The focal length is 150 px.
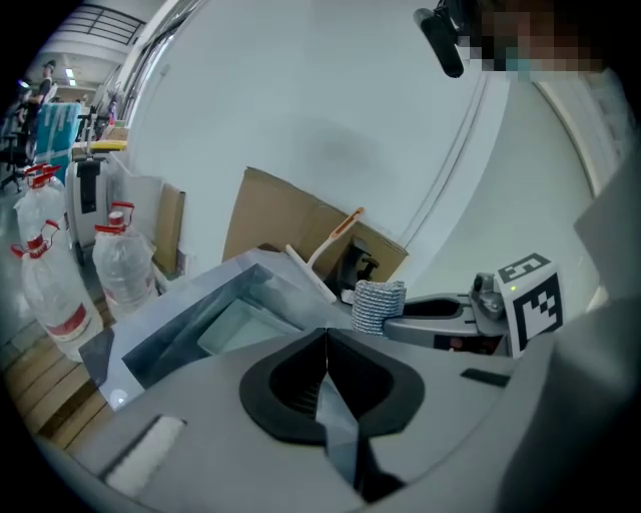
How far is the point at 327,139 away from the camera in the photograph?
0.404 metres

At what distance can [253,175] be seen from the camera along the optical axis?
469 mm

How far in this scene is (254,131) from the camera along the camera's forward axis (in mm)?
431

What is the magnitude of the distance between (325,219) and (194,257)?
0.733m

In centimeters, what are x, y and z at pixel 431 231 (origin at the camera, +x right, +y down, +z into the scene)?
(33.7, -7.2, 41.1)

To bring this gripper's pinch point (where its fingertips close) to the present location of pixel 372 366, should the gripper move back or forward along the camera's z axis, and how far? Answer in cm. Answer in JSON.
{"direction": "back", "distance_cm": 5.0}

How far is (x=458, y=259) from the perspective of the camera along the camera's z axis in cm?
44.5

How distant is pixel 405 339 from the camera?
0.143 metres

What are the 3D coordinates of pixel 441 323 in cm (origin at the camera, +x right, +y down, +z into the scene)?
(12.0, 6.9, 12.3)

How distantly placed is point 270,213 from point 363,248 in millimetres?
341

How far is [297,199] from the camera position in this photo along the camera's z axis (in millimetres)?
460

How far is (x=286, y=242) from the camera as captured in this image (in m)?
0.503

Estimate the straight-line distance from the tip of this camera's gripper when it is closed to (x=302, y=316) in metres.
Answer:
0.327

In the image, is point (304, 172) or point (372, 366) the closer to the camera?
point (372, 366)

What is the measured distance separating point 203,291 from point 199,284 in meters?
0.019

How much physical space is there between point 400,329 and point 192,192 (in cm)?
89.9

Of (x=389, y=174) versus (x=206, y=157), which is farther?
(x=206, y=157)

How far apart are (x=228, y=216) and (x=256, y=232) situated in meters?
0.162

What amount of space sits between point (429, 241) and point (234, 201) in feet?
2.306

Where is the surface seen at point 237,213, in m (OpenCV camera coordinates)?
(-0.324, -0.157, 0.522)

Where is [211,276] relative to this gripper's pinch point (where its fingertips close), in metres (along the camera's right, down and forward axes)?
(-0.236, -0.010, 0.159)

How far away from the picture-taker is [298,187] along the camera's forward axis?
459mm

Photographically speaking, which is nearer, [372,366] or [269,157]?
[372,366]

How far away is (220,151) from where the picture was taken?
1.558 feet

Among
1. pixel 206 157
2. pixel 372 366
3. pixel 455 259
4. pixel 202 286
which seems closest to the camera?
pixel 372 366

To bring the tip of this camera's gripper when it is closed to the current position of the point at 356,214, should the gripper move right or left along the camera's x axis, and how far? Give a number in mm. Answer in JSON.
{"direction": "right", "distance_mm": 90}

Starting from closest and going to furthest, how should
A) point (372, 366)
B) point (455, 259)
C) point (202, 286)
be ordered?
point (372, 366), point (202, 286), point (455, 259)
